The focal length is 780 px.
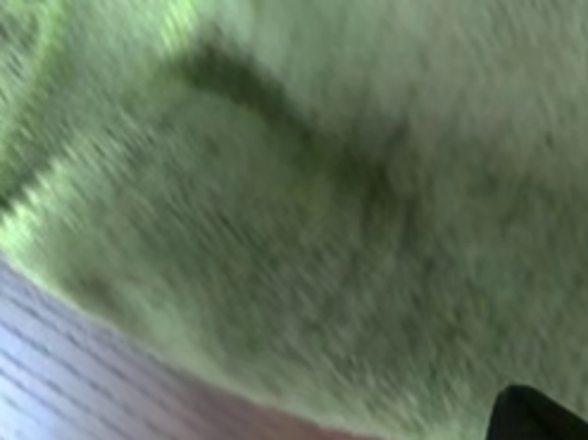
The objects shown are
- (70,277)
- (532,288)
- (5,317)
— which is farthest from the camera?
(5,317)

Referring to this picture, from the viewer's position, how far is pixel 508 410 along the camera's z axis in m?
0.09

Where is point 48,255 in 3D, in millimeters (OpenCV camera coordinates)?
(-37, 5, 114)

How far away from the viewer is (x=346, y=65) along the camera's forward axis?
5.25 inches

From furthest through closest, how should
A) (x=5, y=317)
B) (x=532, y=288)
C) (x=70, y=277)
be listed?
1. (x=5, y=317)
2. (x=532, y=288)
3. (x=70, y=277)

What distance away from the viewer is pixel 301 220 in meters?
0.13

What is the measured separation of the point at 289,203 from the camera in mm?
129

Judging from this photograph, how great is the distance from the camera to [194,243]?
0.12 m

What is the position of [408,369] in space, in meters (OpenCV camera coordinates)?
(0.018, 0.024, 0.132)

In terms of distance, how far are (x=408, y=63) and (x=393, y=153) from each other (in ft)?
0.05

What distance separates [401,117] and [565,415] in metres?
0.06

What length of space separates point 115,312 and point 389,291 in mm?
45

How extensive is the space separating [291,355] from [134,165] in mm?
39

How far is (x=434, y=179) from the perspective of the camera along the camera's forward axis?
138 millimetres

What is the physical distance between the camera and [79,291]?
11.7 cm

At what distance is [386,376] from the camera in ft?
0.43

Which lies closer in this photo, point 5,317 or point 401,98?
point 401,98

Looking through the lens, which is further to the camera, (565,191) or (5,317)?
(5,317)

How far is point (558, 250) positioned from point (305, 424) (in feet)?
0.23

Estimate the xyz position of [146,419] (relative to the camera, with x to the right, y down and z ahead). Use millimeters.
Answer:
(-34, 45, 175)

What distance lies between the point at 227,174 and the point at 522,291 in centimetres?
5.4

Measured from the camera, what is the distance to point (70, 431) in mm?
175

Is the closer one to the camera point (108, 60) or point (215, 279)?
point (215, 279)
